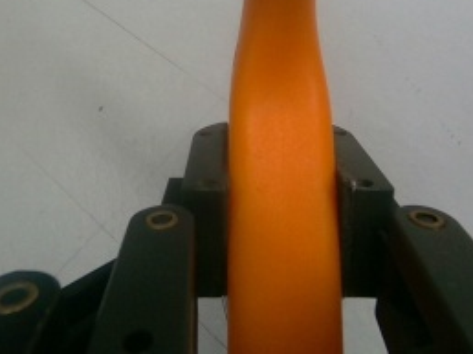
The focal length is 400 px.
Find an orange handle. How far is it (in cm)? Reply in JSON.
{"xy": [285, 244], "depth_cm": 7.4}
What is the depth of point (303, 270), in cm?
7.3
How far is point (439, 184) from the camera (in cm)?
19.8
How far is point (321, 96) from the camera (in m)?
0.088
